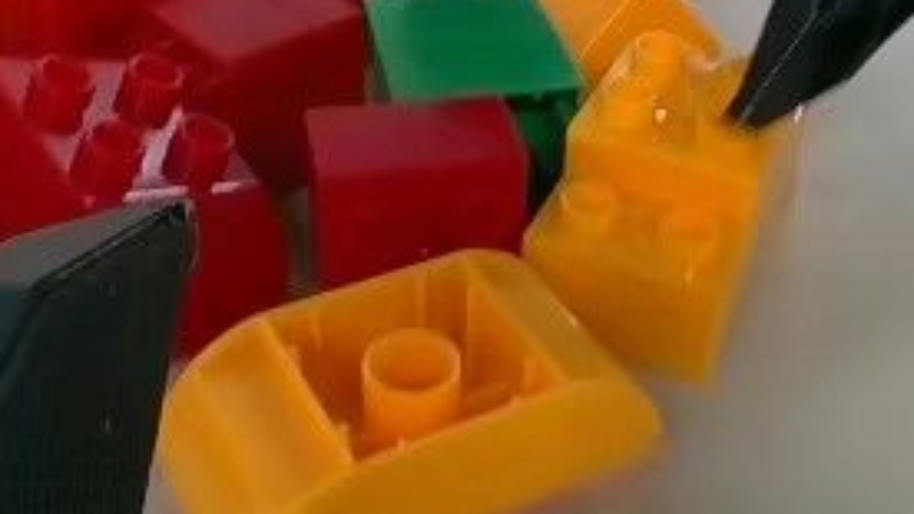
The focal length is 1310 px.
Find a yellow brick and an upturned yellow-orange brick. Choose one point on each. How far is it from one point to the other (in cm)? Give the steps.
Yellow brick: pixel (657, 217), depth ≈ 19.2 cm
Upturned yellow-orange brick: pixel (402, 409), depth ≈ 15.7 cm
Gap in the image plane ≈ 4.0 cm
Depth gap = 19.2 - 15.7 = 3.5 cm
Straight-line distance = sqrt(gap in the image plane^2 + depth gap^2) = sqrt(4.0^2 + 3.5^2) = 5.3 cm
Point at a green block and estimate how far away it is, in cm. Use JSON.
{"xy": [471, 38], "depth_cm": 21.2}
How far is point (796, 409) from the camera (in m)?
0.20
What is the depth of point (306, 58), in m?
0.21
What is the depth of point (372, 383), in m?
0.16
